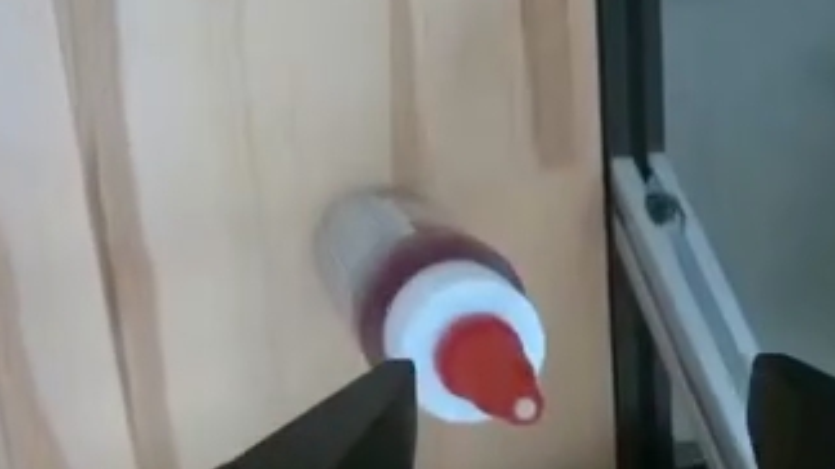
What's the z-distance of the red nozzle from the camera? It's 5.7 inches away.
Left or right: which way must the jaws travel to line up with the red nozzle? Left, no doubt.
